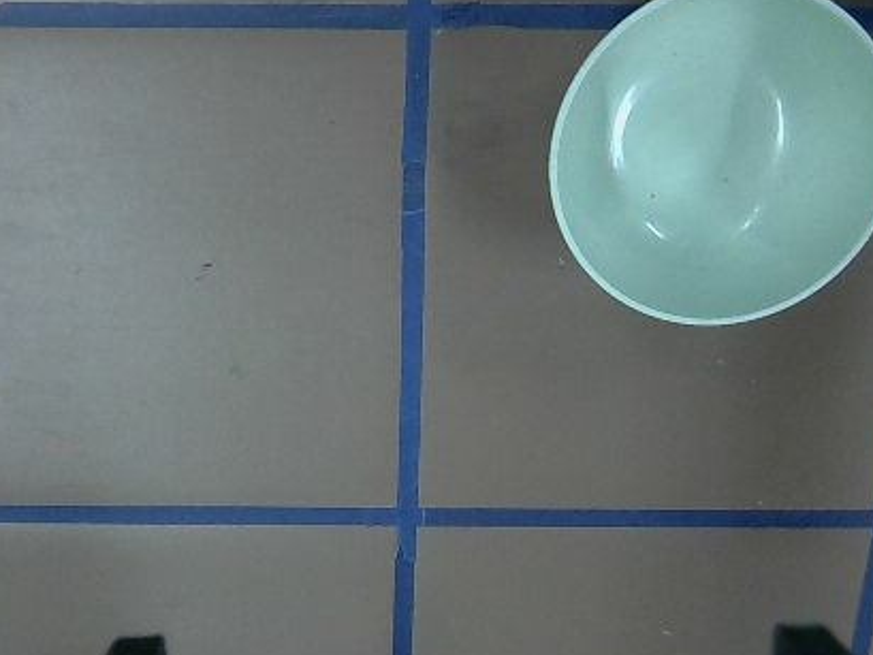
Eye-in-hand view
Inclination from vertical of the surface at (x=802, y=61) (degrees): 27
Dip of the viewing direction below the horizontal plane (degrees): 70
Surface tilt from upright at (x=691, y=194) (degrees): 84
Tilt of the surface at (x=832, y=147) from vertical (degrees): 28
